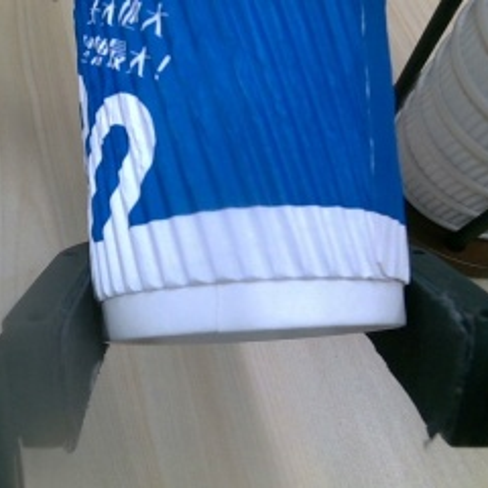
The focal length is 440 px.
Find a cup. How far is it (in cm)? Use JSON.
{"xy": [249, 228], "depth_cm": 6.2}
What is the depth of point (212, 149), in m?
0.063
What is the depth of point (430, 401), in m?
0.078
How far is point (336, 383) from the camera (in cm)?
18.0
